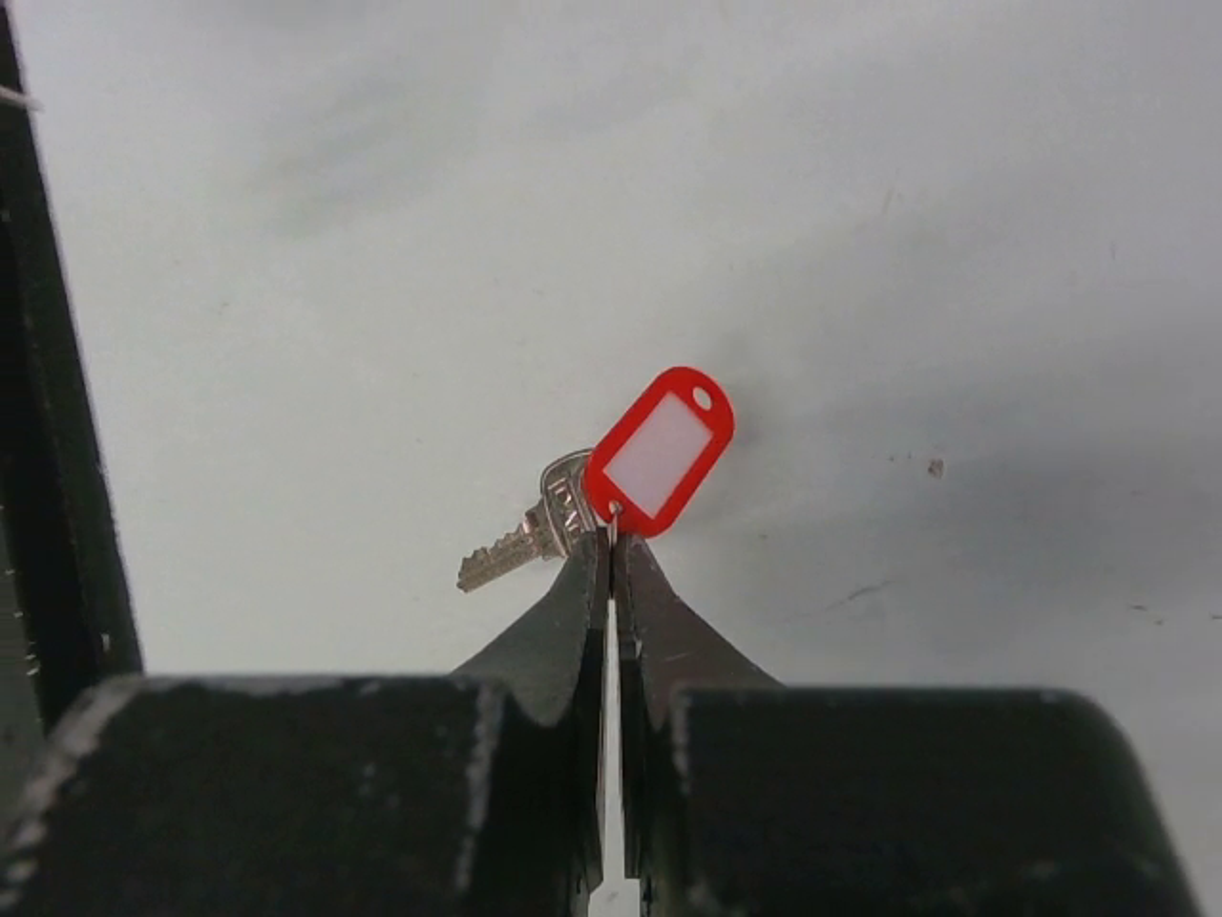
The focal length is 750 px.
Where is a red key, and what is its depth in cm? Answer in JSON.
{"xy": [663, 447], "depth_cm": 17.1}
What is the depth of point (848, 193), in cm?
19.6
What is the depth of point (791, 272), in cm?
19.9
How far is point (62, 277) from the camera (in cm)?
25.4
